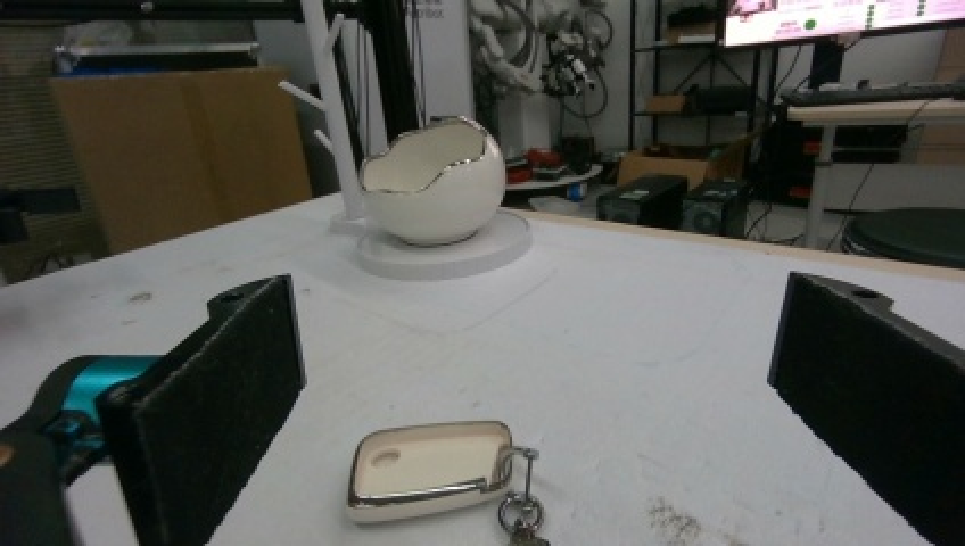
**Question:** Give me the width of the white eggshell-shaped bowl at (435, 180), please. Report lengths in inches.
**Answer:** Around 4.9 inches, I'd say.

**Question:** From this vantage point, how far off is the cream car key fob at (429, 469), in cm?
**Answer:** Its depth is about 20.6 centimetres.

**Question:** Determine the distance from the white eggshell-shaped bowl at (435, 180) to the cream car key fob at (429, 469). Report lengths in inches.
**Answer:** ~9.8 inches

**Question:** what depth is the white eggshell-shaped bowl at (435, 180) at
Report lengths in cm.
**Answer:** Depth: 40.0 centimetres.

